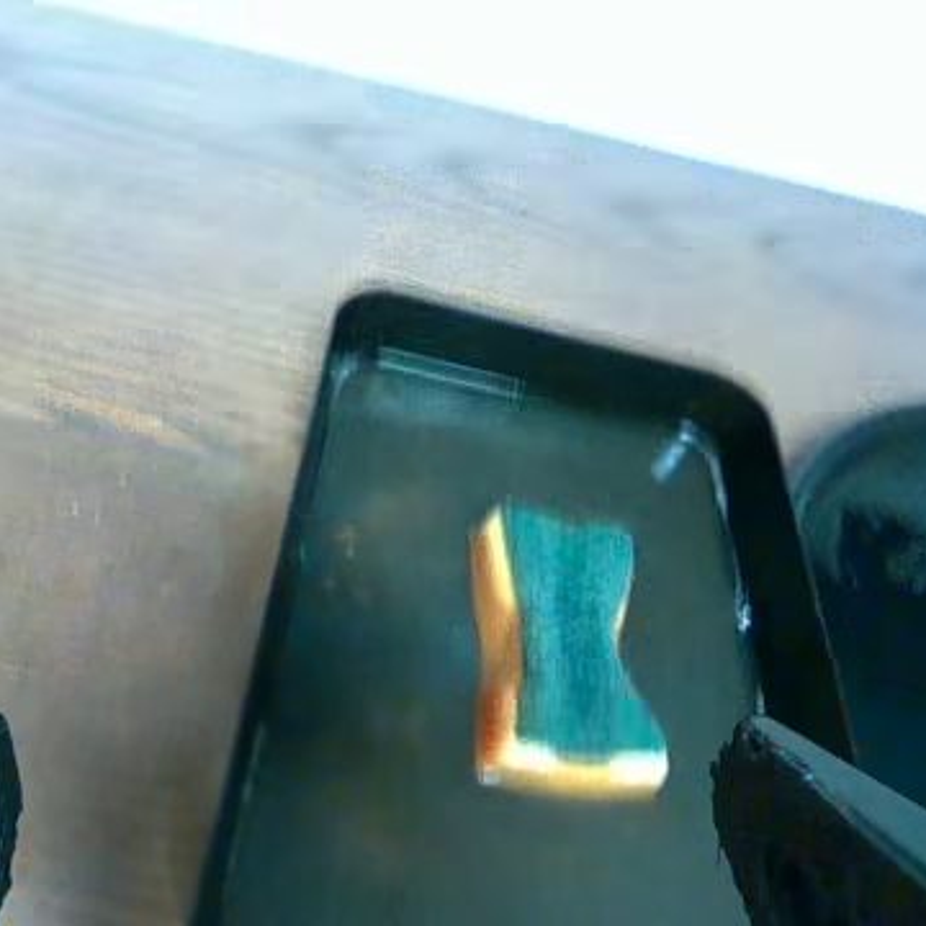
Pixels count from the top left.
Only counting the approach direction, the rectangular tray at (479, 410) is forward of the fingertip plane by 26.7 centimeters.
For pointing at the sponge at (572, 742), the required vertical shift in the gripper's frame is down.
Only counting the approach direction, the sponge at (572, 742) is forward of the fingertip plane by 11.5 centimeters.
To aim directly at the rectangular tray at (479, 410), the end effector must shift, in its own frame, down.
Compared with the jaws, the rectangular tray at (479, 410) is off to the right.
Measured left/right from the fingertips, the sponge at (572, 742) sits 6.1 centimeters right.
